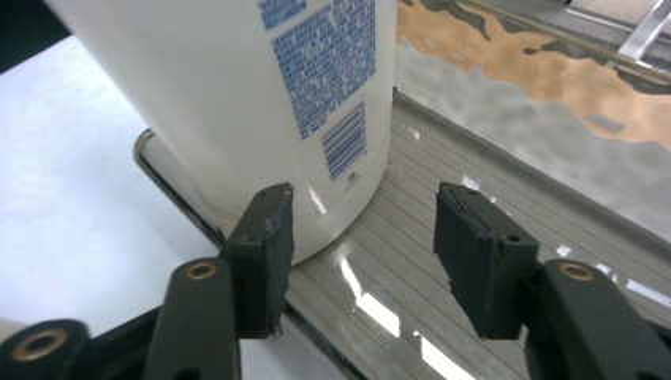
[request] Give a pixel on a barcode, and its distance along the optical axis in centimeters.
[reply] column 344, row 141, 12.3cm
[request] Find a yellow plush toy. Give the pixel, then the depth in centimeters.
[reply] I don't see any yellow plush toy in this image.
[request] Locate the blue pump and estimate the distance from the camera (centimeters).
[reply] This image doesn't seem to have a blue pump in it.
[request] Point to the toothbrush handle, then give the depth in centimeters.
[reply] This photo doesn't show any toothbrush handle.
